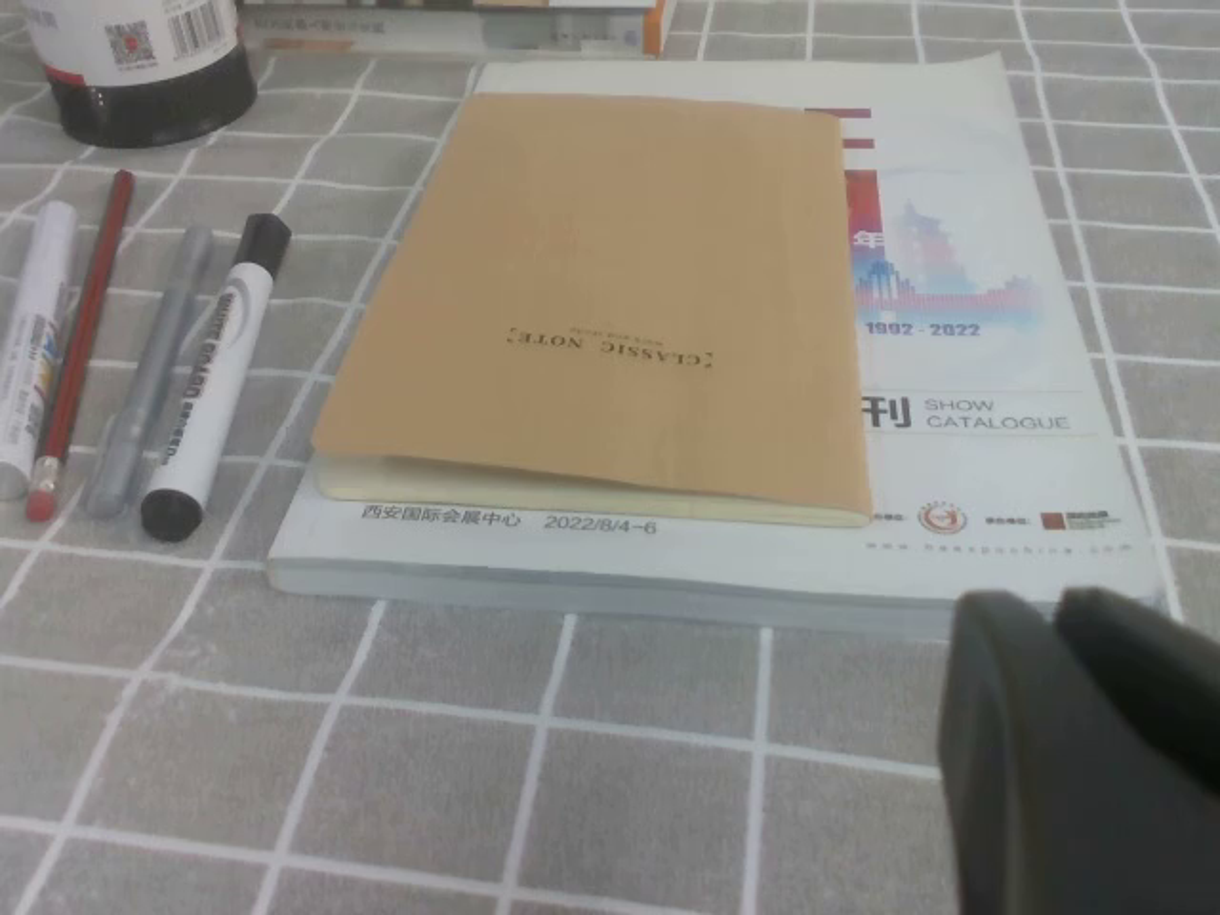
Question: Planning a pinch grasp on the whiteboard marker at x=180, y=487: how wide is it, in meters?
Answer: Best guess: 0.014m.

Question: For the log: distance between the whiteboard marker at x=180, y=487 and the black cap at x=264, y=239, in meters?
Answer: Roughly 0.125m in a straight line.

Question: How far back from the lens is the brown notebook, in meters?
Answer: The depth is 0.342m.

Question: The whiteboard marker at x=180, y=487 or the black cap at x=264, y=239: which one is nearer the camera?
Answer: The whiteboard marker, it seems.

